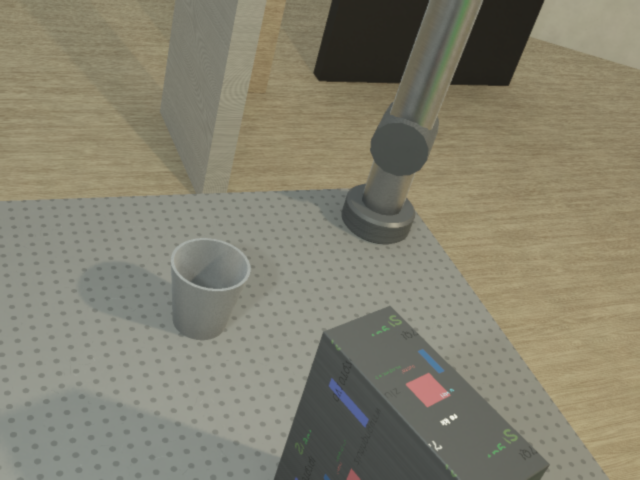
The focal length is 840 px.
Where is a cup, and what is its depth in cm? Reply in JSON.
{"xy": [211, 271], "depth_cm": 88.8}
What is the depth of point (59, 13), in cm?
309.9
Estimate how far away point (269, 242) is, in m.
1.023
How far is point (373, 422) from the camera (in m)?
0.585
